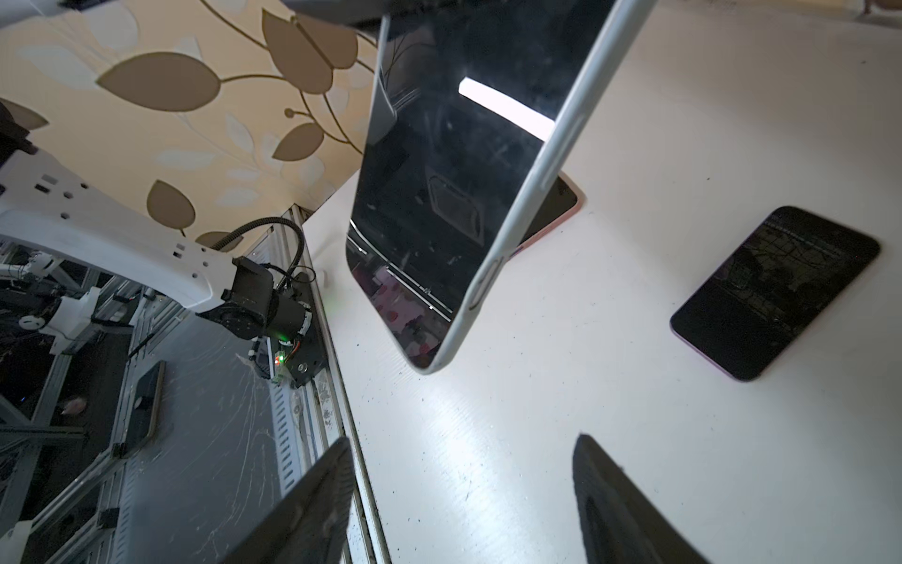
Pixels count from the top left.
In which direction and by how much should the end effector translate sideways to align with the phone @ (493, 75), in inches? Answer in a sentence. The sideways correction needed to align the end effector with the phone @ (493, 75) is 0.4 inches to the right.
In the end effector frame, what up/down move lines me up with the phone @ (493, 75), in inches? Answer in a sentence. On the wrist cam picture, the phone @ (493, 75) is away from where the fingers aim, vertically, by 3.7 inches up.
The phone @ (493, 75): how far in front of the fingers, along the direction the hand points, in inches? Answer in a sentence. Moving straight along its axis, the tool tip reaches the level of the phone @ (493, 75) after 1.2 inches.
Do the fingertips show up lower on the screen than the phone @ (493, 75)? Yes.
